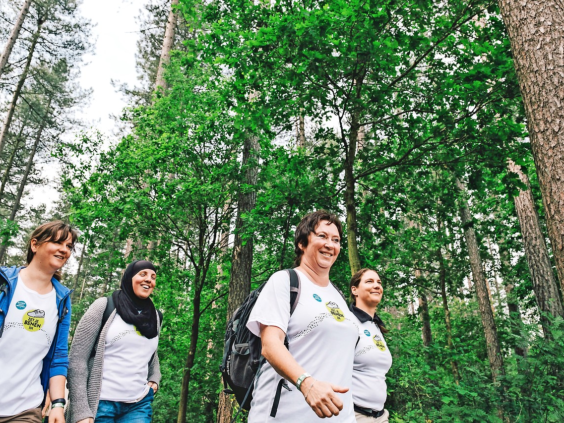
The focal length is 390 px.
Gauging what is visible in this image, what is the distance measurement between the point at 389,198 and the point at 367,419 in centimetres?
501

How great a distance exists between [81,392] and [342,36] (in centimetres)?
495

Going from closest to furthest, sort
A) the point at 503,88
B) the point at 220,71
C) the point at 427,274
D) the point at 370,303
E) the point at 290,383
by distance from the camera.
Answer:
the point at 290,383 < the point at 370,303 < the point at 503,88 < the point at 220,71 < the point at 427,274

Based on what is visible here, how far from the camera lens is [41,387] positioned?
248 centimetres

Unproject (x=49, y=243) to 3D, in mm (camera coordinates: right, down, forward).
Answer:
(-1548, 215, 2647)

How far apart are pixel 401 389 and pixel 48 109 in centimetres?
2241

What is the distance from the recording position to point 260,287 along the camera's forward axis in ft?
7.38

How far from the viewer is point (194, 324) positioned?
8538mm

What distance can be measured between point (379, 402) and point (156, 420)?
917cm

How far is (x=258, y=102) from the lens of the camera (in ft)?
20.1

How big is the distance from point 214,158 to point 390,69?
485cm

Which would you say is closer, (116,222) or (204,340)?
(116,222)

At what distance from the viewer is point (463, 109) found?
5.69m

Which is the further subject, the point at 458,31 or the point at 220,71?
the point at 220,71

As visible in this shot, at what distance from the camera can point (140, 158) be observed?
8782 mm

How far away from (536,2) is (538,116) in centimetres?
116

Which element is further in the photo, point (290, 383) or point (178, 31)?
point (178, 31)

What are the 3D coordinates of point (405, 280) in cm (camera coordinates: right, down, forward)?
(352, 197, 1106)

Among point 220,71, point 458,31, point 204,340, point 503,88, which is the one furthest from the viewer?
point 204,340

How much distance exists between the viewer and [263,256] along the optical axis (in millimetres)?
10462

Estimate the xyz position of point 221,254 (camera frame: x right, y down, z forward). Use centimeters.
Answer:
(-159, 115, 1040)

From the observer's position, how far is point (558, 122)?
3204 mm

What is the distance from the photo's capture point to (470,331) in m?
14.4
